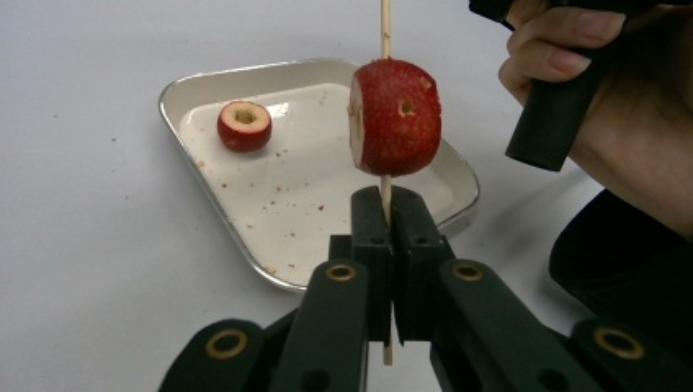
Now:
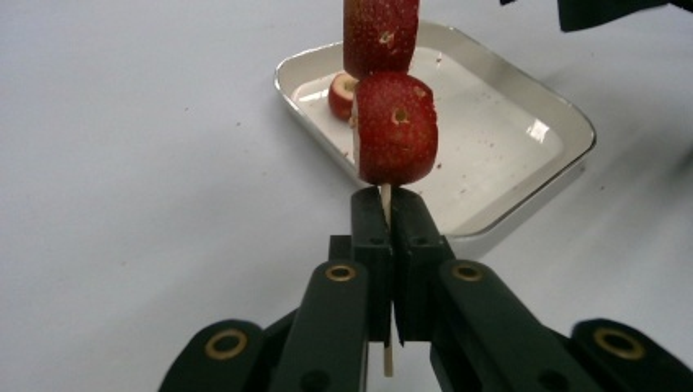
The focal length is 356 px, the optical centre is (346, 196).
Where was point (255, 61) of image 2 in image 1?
[155, 75]
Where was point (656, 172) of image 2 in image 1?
[534, 232]
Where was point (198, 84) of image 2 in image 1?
[80, 91]
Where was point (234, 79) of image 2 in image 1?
[125, 91]
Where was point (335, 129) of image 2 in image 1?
[221, 158]
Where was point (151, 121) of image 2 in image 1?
[5, 125]
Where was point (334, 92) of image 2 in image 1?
[222, 120]
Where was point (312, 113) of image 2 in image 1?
[201, 138]
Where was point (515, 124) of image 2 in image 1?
hidden
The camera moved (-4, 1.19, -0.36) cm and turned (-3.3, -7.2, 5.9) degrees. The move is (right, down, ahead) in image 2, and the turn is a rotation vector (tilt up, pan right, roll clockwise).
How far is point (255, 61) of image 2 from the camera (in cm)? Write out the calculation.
Same point in image 1: (155, 75)
Lens distortion: small
Corrected for the turn = (155, 75) rotated by (3.3, 7.2, -5.9) degrees = (194, 77)
Shift in x = 194 − 255 = -61 px
Pixels from centre = 194 − 346 = -152 px
Depth = (focal length × move right − pixels from centre × move ahead) / shift = (356 × (-4) − (-152) × (-0.36)) / (-61) = (-1424 − 54.72) / (-61) = -1478.72 / (-61) = 24.2 cm
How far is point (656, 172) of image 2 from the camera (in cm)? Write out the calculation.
Same point in image 1: (534, 232)
Lens distortion: small
Corrected for the turn = (534, 232) rotated by (3.3, 7.2, -5.9) degrees = (597, 190)
Shift in x = 597 − 656 = -59 px
Pixels from centre = 597 − 346 = 251 px
Depth = (focal length × move right − pixels from centre × move ahead) / shift = (356 × (-4) − 251 × (-0.36)) / (-59) = (-1424 − (-90.36)) / (-59) = -1333.64 / (-59) = 22.6 cm
